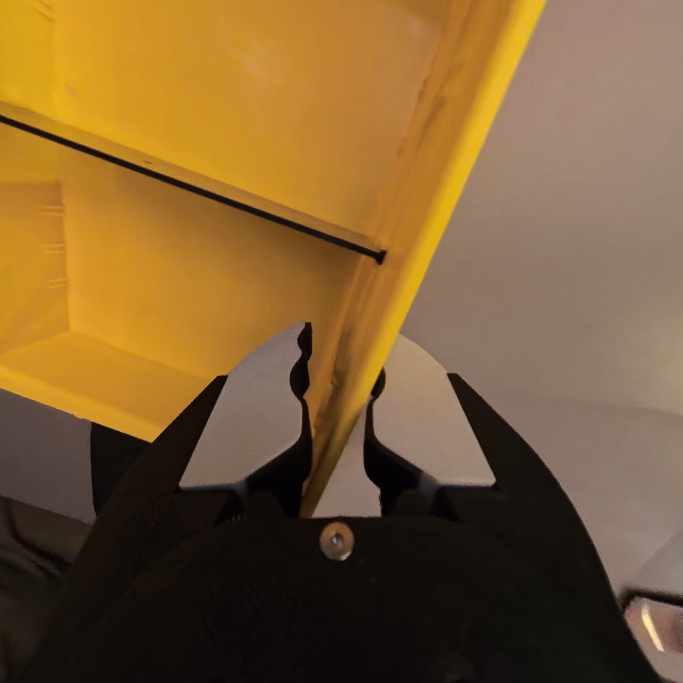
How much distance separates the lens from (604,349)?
0.168 meters

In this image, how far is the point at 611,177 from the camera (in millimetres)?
138

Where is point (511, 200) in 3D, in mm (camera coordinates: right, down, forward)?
(87, -72, 146)

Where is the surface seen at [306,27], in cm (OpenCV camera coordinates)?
(-1.6, -14.2, 13.0)

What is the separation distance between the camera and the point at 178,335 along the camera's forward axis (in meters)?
0.198

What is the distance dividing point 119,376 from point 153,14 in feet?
0.634

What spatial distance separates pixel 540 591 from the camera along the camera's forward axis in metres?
0.045

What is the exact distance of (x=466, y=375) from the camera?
185mm

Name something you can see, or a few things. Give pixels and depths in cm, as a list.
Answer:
- yellow wooden shelf box [221, 129]: 14.9 cm

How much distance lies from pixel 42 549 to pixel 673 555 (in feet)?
2.119

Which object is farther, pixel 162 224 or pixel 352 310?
pixel 162 224

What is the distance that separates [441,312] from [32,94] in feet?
0.788

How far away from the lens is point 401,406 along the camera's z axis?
8.3 centimetres

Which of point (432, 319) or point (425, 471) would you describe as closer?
point (425, 471)

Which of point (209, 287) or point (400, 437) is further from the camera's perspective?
point (209, 287)

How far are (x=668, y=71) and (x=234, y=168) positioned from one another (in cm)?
20.0

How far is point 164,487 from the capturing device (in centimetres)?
6.2

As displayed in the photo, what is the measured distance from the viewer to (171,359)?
0.206m
